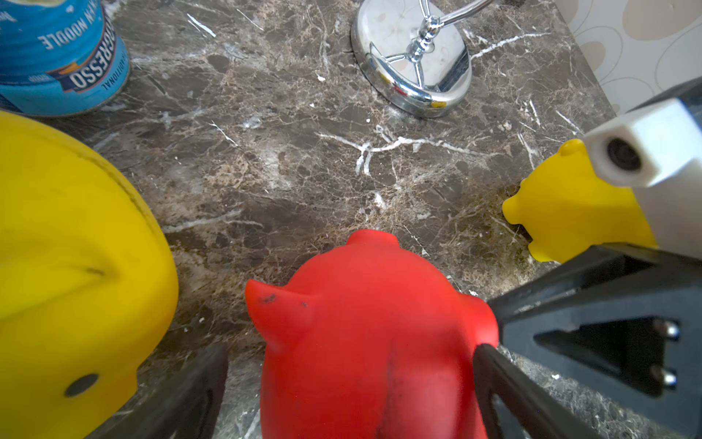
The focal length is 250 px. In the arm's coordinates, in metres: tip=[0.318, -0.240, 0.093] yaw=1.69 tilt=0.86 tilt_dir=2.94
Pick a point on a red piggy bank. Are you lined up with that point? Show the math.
Red piggy bank: at (369, 328)
Going straight down, the gripper lands at: (348, 358)
Gap right in the picture ≈ 0.003 m
Gap up in the picture ≈ 0.011 m
Picture right, in the arm's axes = (cos(yaw), sin(yaw)) = (cos(1.69), sin(1.69)) = (-0.119, 0.993)
Picture up, in the arm's axes = (-sin(yaw), cos(yaw)) = (-0.993, -0.119)
Move = gap right · picture right + gap up · picture up = 0.003 · (-0.119, 0.993) + 0.011 · (-0.993, -0.119) = (-0.011, 0.002) m
Target = tip + move = (0.318, -0.240) + (-0.011, 0.002) = (0.307, -0.238) m
Distance to move = √((-0.011)² + 0.002²) = 0.011 m
Lined up (within 0.02 m)? 0.011 < 0.02, so yes
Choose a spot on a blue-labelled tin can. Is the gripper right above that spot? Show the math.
Blue-labelled tin can: at (64, 60)
Going straight down, the gripper lands at: (348, 358)
Gap right in the picture ≈ -0.145 m
Gap up in the picture ≈ 0.135 m
Picture right, in the arm's axes = (cos(yaw), sin(yaw)) = (cos(1.69), sin(1.69)) = (-0.119, 0.993)
Picture up, in the arm's axes = (-sin(yaw), cos(yaw)) = (-0.993, -0.119)
Move = gap right · picture right + gap up · picture up = -0.145 · (-0.119, 0.993) + 0.135 · (-0.993, -0.119) = (-0.117, -0.160) m
Target = tip + move = (0.318, -0.240) + (-0.117, -0.160) = (0.201, -0.400) m
Distance to move = √((-0.117)² + (-0.160)²) = 0.198 m
Lined up (within 0.02 m)? 0.198 ≥ 0.02, so no
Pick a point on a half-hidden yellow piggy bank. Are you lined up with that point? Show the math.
Half-hidden yellow piggy bank: at (89, 281)
Going straight down, the gripper lands at: (348, 358)
Gap right in the picture ≈ -0.081 m
Gap up in the picture ≈ 0.024 m
Picture right, in the arm's axes = (cos(yaw), sin(yaw)) = (cos(1.69), sin(1.69)) = (-0.119, 0.993)
Picture up, in the arm's axes = (-sin(yaw), cos(yaw)) = (-0.993, -0.119)
Move = gap right · picture right + gap up · picture up = -0.081 · (-0.119, 0.993) + 0.024 · (-0.993, -0.119) = (-0.014, -0.083) m
Target = tip + move = (0.318, -0.240) + (-0.014, -0.083) = (0.304, -0.323) m
Distance to move = √((-0.014)² + (-0.083)²) = 0.084 m
Lined up (within 0.02 m)? 0.084 ≥ 0.02, so no
